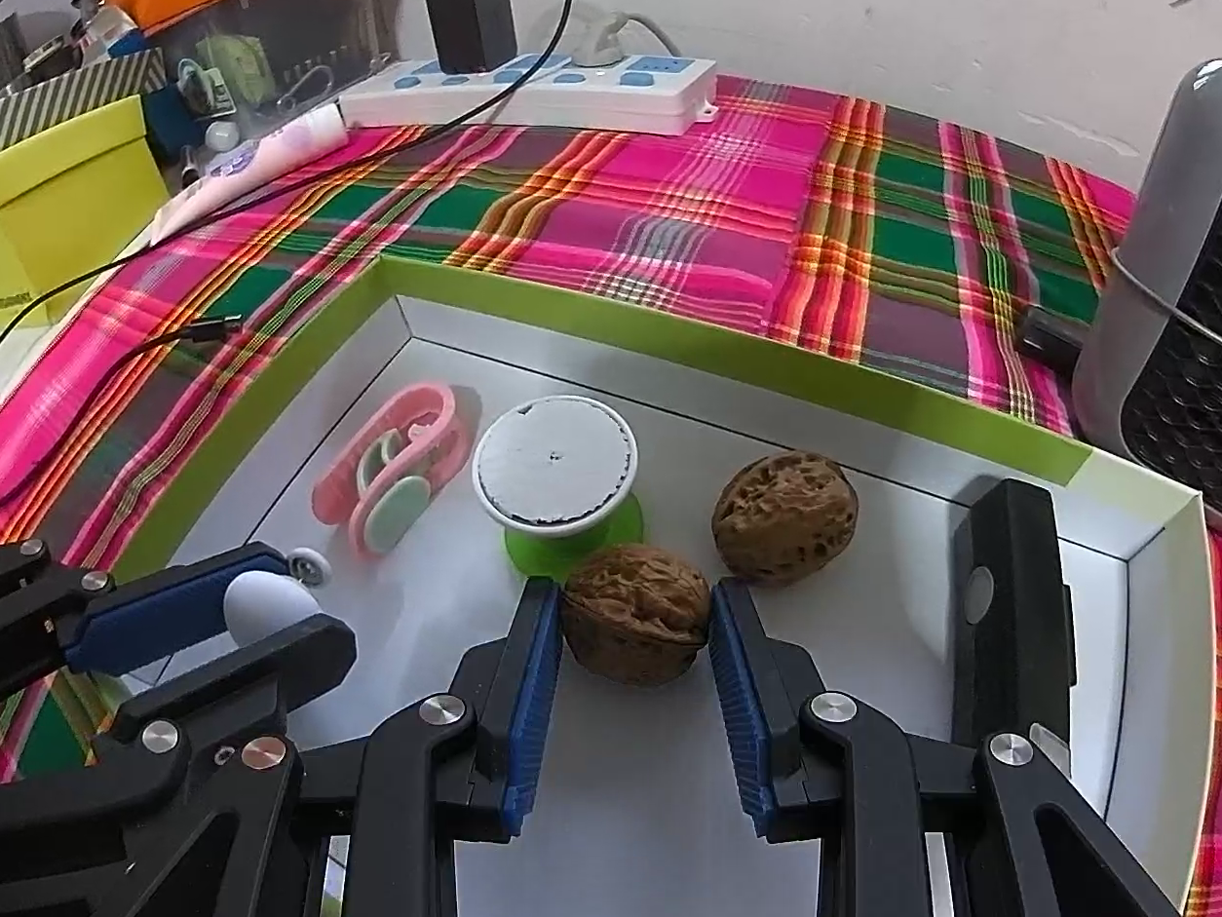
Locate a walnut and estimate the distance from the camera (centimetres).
x=783, y=521, 11.4 cm
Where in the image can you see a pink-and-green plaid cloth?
x=682, y=201
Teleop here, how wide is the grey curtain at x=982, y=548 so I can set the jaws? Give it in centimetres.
Grey curtain not found.
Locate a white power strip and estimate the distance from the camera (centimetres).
x=535, y=86, 29.2 cm
